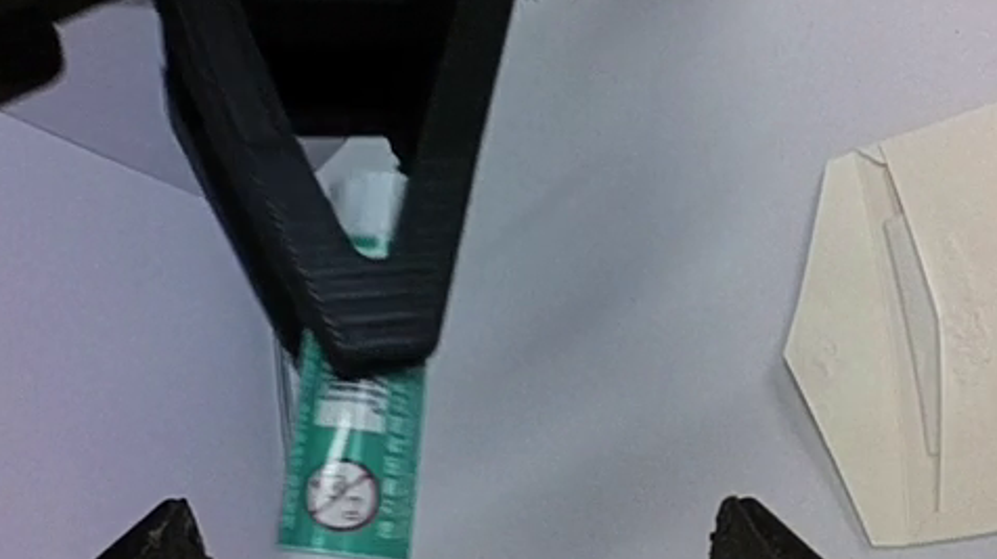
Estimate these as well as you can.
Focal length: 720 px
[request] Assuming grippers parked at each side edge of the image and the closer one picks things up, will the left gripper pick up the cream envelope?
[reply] no
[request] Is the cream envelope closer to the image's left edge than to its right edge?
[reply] no
